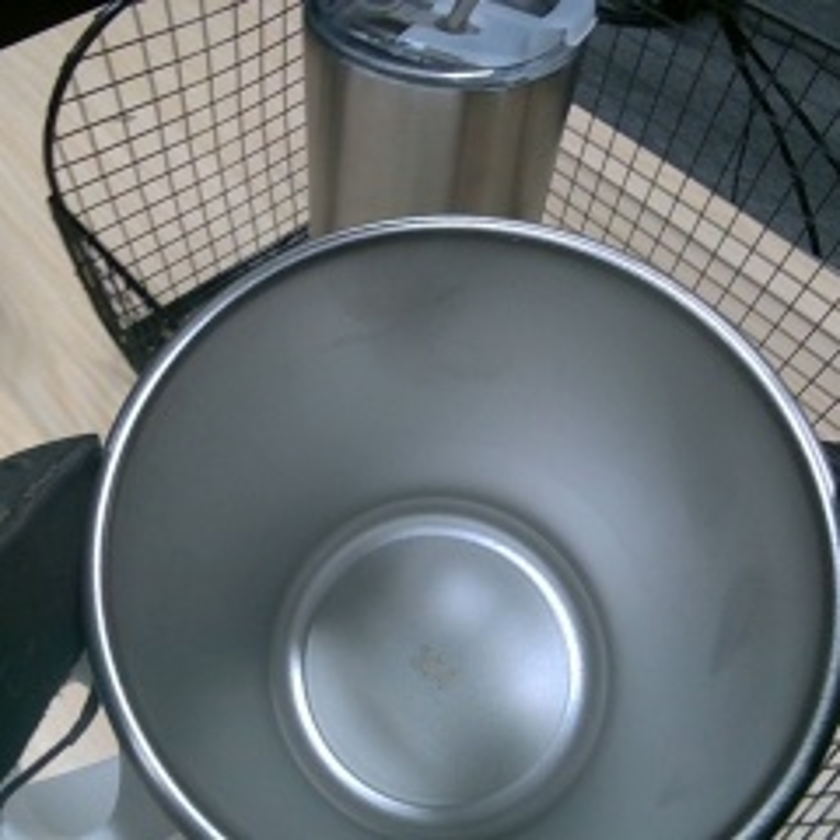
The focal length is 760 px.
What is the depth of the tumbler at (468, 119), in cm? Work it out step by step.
Actual size ≈ 7.9 cm
Edge pixels: (309, 119), (565, 119)
Size in pixels = 565 - 309 = 256 px
Depth = focal length · actual size / size in pixels = 760 · 7.9 / 256 = 23.5 cm
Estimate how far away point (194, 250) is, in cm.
40.6
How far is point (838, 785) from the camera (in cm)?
28.2
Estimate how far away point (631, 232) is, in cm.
42.0
